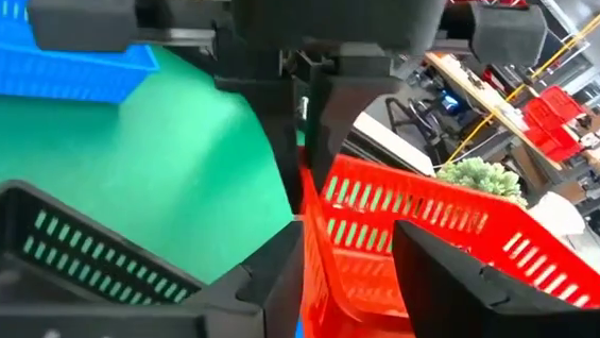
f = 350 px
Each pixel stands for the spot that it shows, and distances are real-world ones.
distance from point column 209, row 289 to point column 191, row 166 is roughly 0.285 m
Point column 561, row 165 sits 2.656 m from the camera.
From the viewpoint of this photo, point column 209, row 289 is 0.063 m away.
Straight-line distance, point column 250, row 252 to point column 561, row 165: 3.181 m.
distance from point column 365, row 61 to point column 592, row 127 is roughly 3.549 m
